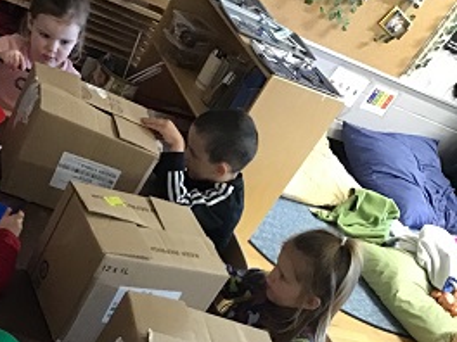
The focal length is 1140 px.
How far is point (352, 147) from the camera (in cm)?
542.5
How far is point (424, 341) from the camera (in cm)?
447.3
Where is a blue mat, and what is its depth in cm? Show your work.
Location: (305, 221)
Edges: (269, 213), (405, 335)
Span in pixels = √((405 − 269)² + (335 − 213)²) = 183 px
True span ≈ 74.6 cm
Distance = focal length × true span ÷ span in pixels = 1140 × 74.6 ÷ 183 = 464.7 cm
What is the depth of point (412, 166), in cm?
542.5
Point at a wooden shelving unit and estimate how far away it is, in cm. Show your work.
Location: (270, 104)
Edges: (170, 0), (295, 170)
Span in pixels = √((295 − 170)² + (170 − 0)²) = 211 px
True span ≈ 67.7 cm
Distance = focal length × true span ÷ span in pixels = 1140 × 67.7 ÷ 211 = 365.8 cm
